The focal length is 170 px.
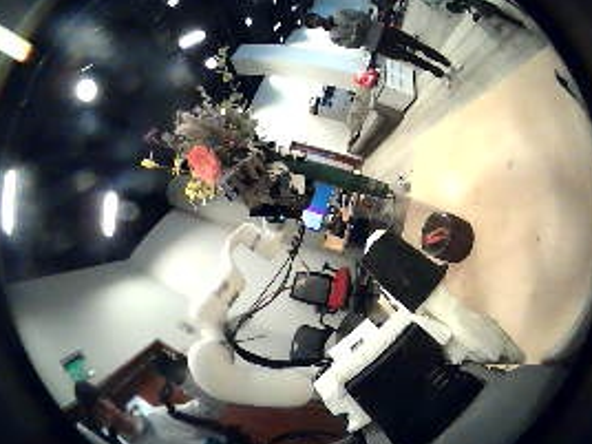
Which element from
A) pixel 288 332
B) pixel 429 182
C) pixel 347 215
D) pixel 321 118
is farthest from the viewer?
pixel 321 118

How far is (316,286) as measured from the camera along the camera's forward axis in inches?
88.01

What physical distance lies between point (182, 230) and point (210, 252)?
0.820 metres

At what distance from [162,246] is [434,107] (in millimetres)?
4368

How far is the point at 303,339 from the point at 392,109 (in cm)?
341.2

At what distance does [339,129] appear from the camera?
4197 millimetres

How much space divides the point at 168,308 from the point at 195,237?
1356 mm

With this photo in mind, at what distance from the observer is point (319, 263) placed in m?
2.732

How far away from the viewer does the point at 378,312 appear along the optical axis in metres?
1.674

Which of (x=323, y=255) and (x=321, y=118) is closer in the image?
(x=323, y=255)

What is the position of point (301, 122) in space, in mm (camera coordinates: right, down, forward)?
(139, -2773, 4217)

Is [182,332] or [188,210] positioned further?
[188,210]

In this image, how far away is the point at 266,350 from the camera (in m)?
1.592

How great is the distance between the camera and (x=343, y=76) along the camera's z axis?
105.56 inches

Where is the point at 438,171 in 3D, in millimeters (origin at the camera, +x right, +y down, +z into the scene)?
(501, -178, 453)

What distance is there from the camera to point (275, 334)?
1766mm

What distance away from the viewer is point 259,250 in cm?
54.7

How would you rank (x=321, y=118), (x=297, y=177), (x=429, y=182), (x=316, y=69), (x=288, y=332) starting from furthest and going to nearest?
(x=321, y=118) > (x=316, y=69) > (x=288, y=332) > (x=429, y=182) > (x=297, y=177)

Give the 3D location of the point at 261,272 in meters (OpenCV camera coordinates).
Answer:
(-0.514, 0.761, 2.420)

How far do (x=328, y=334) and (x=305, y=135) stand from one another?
4.457m

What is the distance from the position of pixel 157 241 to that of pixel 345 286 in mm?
3013

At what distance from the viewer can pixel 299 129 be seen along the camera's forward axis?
423.0cm

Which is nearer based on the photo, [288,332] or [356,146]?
[288,332]
